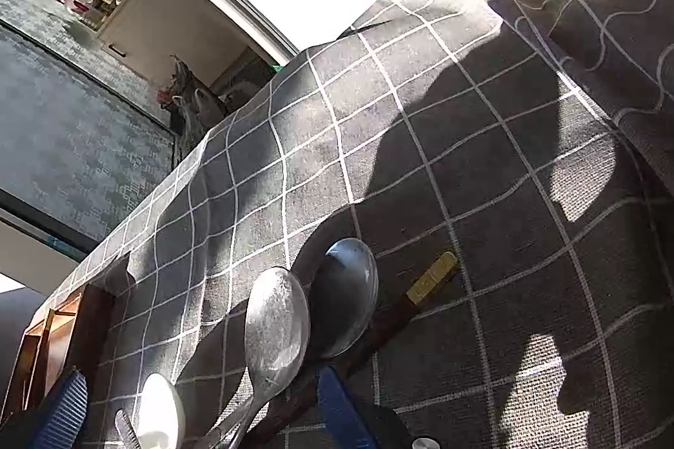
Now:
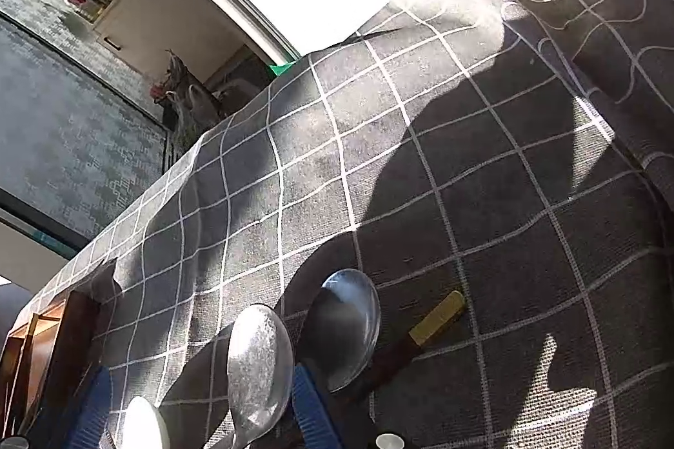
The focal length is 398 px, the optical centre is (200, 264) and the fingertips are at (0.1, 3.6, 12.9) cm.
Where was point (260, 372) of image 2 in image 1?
[277, 333]
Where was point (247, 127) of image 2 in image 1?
[251, 120]
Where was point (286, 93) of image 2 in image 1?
[286, 86]
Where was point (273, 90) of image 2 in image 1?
[274, 85]
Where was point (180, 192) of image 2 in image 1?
[189, 185]
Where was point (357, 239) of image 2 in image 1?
[356, 212]
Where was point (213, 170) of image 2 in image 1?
[219, 163]
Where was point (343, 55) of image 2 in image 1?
[338, 47]
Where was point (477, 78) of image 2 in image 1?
[463, 60]
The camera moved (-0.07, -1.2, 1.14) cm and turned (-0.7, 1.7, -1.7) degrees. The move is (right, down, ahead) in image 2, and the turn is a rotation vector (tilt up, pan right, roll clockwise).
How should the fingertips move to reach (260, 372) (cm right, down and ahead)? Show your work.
Match in image 1: (277, 333)
Lens distortion: small
With the camera's turn undone = (277, 333) rotated by (0.7, -1.7, 1.7) degrees = (263, 330)
Parallax in y = 330 - 372 = -42 px
Pixels from centre = 330 - 264 = 66 px
Depth = (focal length * move down - pixels from centre * move ahead) / parallax = (398 * (-1.2) - 66 * 1.14) / (-42) = (-477.6 - 75.24) / (-42) = -552.84 / (-42) = 13.2 cm
Right of the camera ~ 2.1 cm
Down from the camera ~ 3.7 cm
Offset = (right, down, depth) - fingertips = (2.1, 3.7, 13.2) - (0.1, 3.6, 12.9) = (2.0, 0.1, 0.3) cm
Between the fingers? yes
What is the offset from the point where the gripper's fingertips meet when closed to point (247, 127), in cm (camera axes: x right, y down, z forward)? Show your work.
Match in image 1: (251, 120)
Lens distortion: too large to triangulate
Estimated depth ~ 25.8 cm
Right of the camera ~ 3.2 cm
Down from the camera ~ -9.3 cm
Offset = (right, down, depth) - fingertips = (3.2, -9.3, 25.8) - (0.1, 3.6, 12.9) = (3.1, -12.9, 12.9) cm
Between the fingers? no
